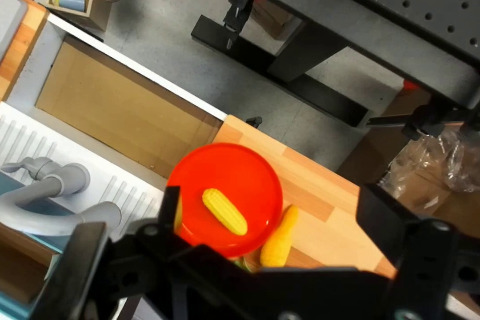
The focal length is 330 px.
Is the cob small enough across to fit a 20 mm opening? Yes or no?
No

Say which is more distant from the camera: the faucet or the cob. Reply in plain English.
Of the two, the faucet and the cob, the farther is the cob.

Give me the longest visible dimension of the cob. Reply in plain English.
In real life, the cob is about 96 mm long.

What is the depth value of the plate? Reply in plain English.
The plate lies at roughly 522 mm from the camera.

